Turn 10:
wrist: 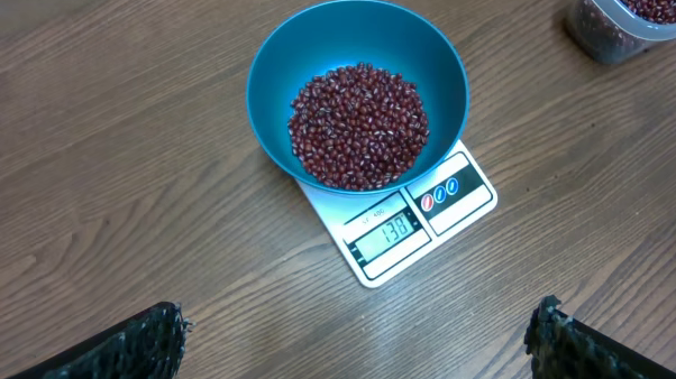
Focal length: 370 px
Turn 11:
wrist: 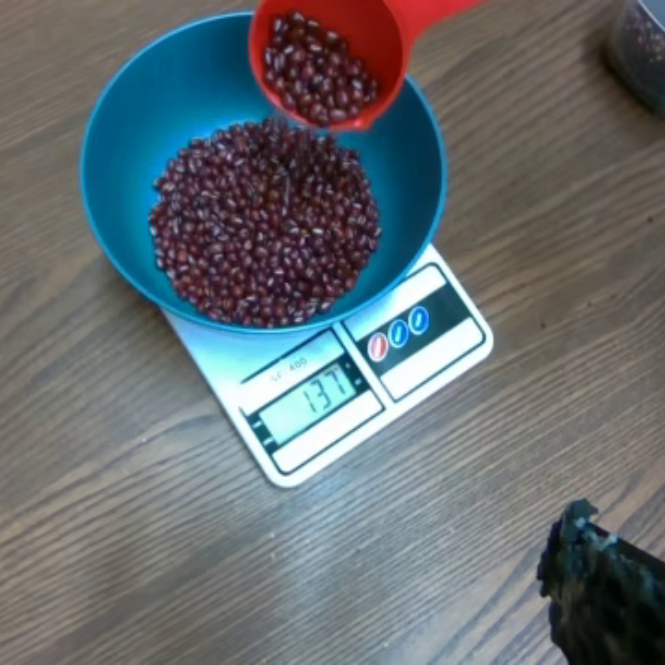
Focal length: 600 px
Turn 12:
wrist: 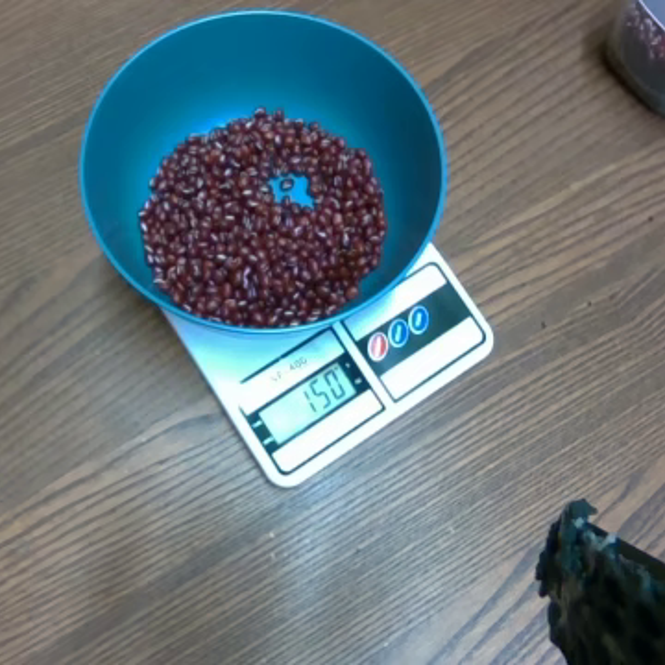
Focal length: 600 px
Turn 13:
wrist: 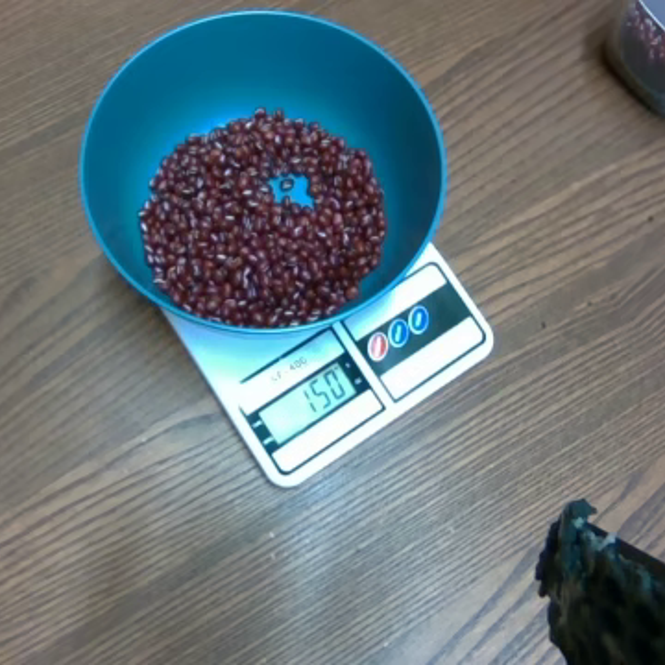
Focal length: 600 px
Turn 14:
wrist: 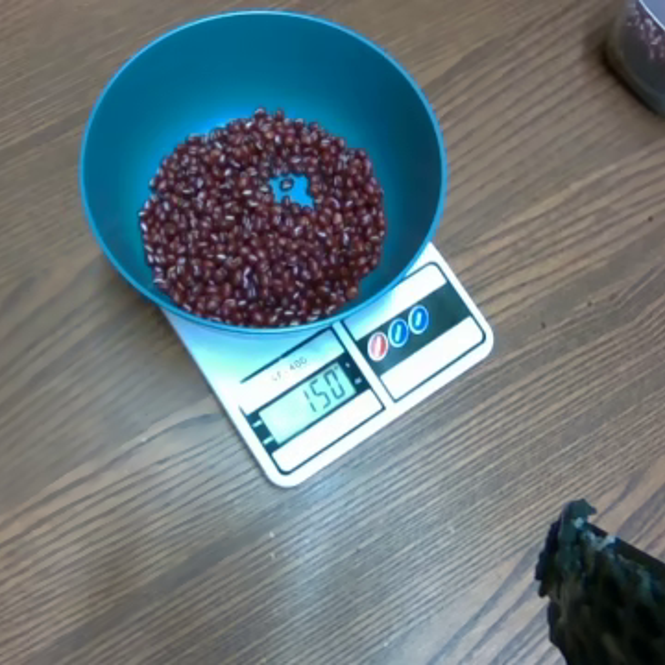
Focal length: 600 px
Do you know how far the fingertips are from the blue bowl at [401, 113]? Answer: 10.3 in.
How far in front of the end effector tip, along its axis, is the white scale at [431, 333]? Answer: 9.3 in.
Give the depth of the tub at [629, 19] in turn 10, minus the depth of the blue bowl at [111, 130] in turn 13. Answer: 1.8 in.
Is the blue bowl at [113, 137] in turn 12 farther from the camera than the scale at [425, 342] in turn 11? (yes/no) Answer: No.
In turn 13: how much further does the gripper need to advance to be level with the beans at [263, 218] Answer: 9.7 in.
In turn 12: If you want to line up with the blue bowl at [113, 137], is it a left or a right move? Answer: Left.
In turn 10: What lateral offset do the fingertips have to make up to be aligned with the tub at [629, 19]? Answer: Right 9.9 in.
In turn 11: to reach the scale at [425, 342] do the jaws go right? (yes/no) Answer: Yes.
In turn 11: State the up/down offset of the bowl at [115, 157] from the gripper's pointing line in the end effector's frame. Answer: Up 0.8 in.
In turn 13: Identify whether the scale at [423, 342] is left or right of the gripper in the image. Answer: Right.
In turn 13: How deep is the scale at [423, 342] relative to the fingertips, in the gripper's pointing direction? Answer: 9.2 in.
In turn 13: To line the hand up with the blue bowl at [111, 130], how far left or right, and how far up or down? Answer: Left 3.0 in / up 1.3 in.
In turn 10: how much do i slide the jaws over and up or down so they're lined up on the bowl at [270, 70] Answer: Left 2.9 in / up 1.3 in.
